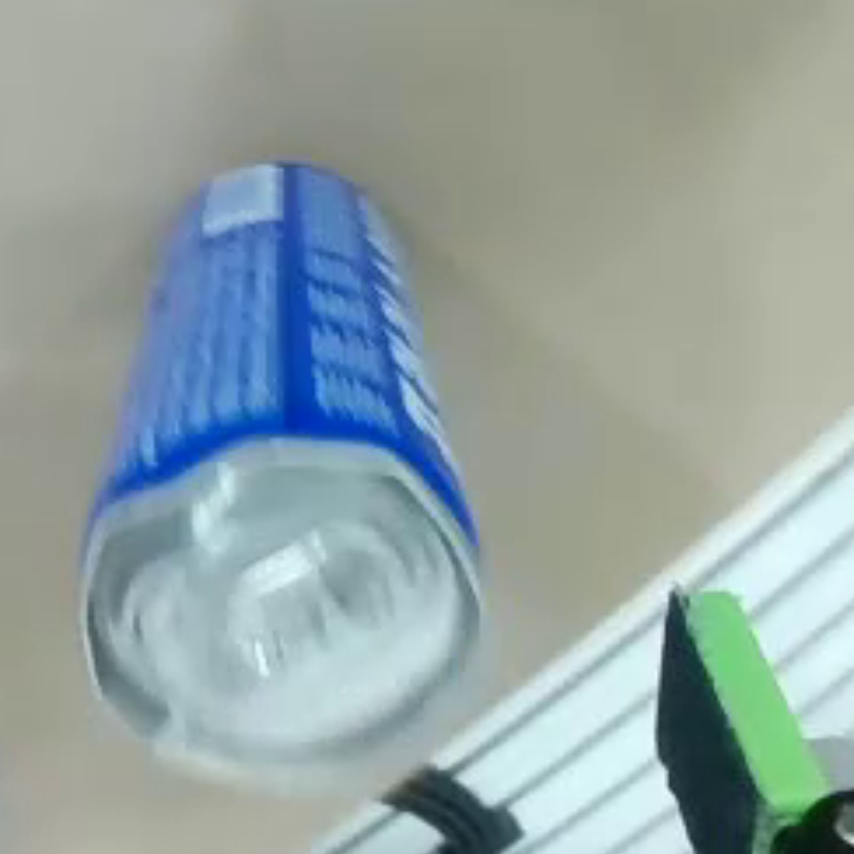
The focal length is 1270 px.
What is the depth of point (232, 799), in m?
0.321
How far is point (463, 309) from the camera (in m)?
0.275
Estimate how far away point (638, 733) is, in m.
0.476
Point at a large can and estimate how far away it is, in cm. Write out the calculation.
Location: (281, 554)
Opposite edges: (104, 484), (453, 463)
Size in the image = √((453 - 104)² + (484 - 463)²) = 350 px
Physical size ≈ 4.2 cm
Depth = focal length · physical size / size in the image = 1270 · 4.2 / 350 = 15.2 cm
